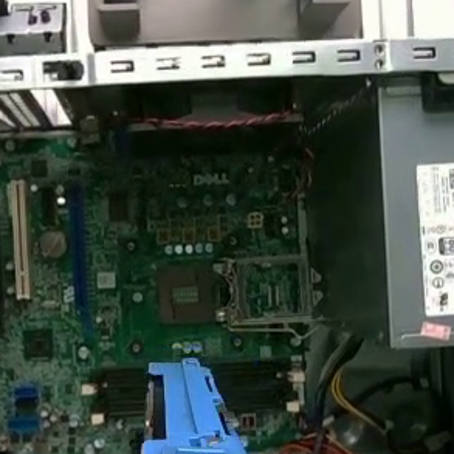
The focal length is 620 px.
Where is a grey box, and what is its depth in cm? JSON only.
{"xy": [371, 242], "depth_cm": 33.4}
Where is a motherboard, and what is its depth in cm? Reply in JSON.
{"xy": [123, 256], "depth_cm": 45.0}
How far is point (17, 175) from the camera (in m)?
0.447
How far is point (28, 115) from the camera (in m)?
0.405
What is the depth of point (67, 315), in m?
0.450
